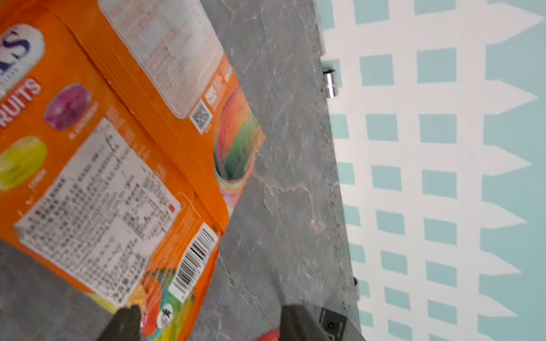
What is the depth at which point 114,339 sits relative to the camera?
7.7 cm

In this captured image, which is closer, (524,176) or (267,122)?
(267,122)

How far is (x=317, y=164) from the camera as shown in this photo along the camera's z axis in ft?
1.143

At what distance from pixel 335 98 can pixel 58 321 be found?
1.109 ft

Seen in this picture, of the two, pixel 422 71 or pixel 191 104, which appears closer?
pixel 191 104

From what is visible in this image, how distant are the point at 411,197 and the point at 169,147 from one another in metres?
0.340

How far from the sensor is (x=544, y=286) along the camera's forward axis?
41.8 cm

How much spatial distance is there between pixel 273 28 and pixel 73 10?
177mm

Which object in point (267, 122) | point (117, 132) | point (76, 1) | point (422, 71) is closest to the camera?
point (76, 1)

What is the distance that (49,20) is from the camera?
9.8 cm

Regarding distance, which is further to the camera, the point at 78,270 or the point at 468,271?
the point at 468,271

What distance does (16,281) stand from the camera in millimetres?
118

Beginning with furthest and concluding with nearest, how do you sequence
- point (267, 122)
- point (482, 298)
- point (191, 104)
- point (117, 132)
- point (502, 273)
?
point (482, 298) → point (502, 273) → point (267, 122) → point (191, 104) → point (117, 132)

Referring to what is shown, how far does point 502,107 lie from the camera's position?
0.341m

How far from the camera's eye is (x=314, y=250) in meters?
0.362

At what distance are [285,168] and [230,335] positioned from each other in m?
0.124

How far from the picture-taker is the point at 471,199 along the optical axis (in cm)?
40.0

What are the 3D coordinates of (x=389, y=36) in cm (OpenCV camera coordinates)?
(10.7, -12.1, 34.4)

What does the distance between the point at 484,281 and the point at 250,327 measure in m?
0.302

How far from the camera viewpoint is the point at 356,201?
466mm

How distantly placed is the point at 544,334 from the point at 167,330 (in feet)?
1.447

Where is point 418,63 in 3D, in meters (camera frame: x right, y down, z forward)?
(0.132, -0.096, 0.348)

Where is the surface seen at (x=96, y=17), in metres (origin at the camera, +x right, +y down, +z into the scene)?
(-0.064, -0.052, 0.112)
